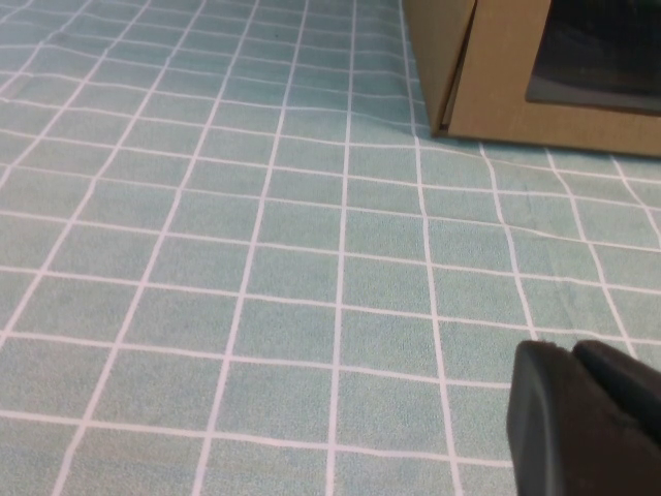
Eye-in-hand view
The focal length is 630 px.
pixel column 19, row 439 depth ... 22.5 centimetres
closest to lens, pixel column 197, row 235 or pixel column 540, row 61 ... Pixel column 197, row 235
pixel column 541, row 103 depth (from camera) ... 39.5 centimetres
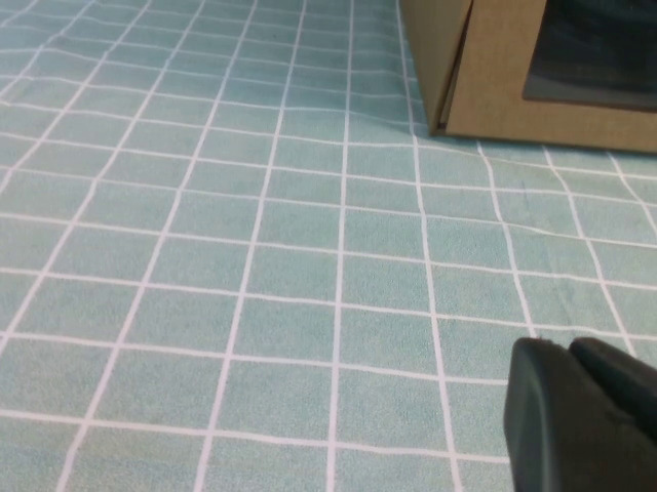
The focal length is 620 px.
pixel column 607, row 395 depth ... 9.5 centimetres
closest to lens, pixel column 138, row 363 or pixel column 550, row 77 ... Pixel column 138, row 363
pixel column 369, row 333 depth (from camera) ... 27.7 centimetres
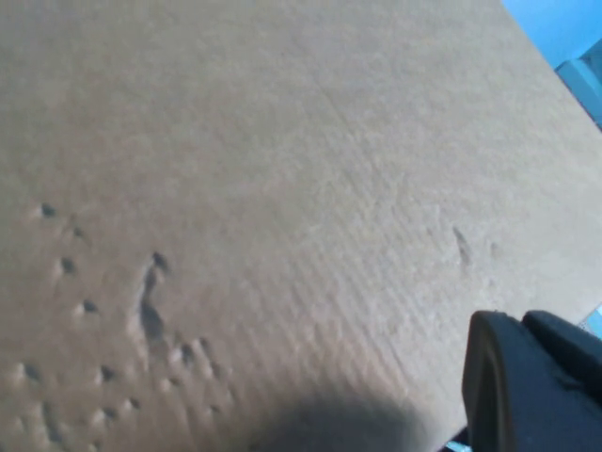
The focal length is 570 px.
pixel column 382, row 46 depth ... 19.2 centimetres
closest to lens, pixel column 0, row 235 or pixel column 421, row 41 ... Pixel column 0, row 235
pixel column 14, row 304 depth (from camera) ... 9.1 centimetres
